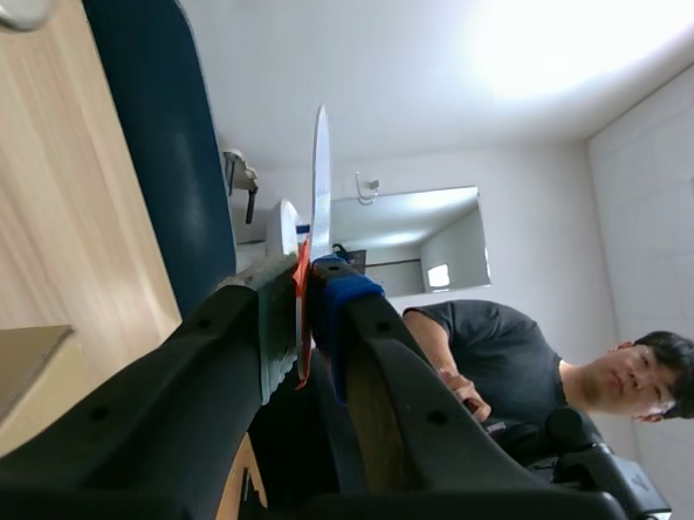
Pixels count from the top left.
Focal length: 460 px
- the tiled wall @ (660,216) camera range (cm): 235
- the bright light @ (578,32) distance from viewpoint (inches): 67
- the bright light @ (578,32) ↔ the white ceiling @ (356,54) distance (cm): 85
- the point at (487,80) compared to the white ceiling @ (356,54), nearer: white ceiling @ (356,54)
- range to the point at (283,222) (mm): 2511
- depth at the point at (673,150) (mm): 2214
